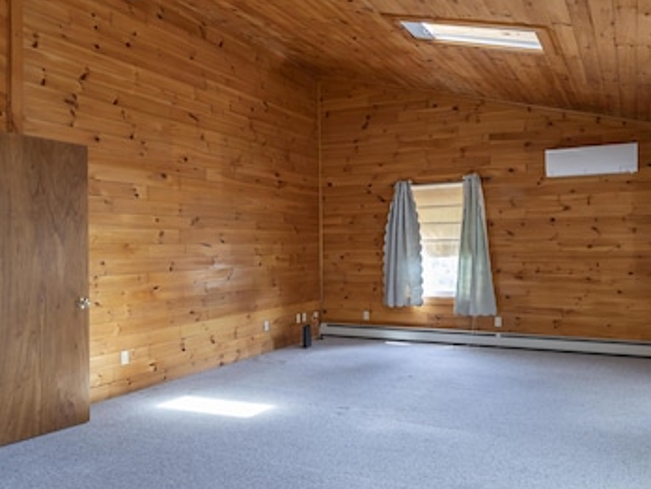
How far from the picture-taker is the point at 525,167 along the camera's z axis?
7152mm

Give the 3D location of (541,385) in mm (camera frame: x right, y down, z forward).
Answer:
(1779, 1152, 5440)

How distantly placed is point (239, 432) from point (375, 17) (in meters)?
3.04

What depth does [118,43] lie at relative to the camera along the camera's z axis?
5188 millimetres

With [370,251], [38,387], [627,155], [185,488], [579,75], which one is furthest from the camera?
[370,251]

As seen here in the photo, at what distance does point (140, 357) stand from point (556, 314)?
431 cm

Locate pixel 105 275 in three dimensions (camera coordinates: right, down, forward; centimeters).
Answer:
(-167, 23, 510)

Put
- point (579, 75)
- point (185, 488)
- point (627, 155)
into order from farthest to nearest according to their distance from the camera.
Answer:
point (627, 155) → point (579, 75) → point (185, 488)

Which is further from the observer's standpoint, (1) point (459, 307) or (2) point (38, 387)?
(1) point (459, 307)

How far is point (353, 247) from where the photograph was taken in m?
8.08

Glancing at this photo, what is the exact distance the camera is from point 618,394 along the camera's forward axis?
508 cm

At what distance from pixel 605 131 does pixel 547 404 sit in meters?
3.30

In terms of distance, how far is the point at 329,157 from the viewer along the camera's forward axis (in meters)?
8.16

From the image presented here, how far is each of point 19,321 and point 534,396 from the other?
12.0 feet

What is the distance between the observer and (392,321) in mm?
7885

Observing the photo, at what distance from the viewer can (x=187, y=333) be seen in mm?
5988

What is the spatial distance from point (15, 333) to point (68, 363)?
425mm

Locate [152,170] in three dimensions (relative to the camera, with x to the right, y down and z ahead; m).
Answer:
(-1.45, -0.62, 5.58)

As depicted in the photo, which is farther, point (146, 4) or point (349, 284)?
point (349, 284)

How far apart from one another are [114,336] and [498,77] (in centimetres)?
399

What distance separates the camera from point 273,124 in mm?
7247

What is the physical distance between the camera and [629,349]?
6702 mm

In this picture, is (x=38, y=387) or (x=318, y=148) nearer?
(x=38, y=387)
